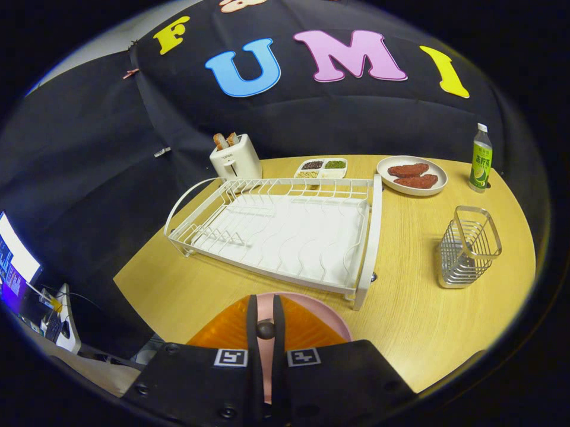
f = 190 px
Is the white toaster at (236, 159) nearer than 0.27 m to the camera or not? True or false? False.
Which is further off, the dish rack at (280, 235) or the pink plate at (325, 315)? The dish rack.
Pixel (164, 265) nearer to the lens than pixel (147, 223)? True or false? True.
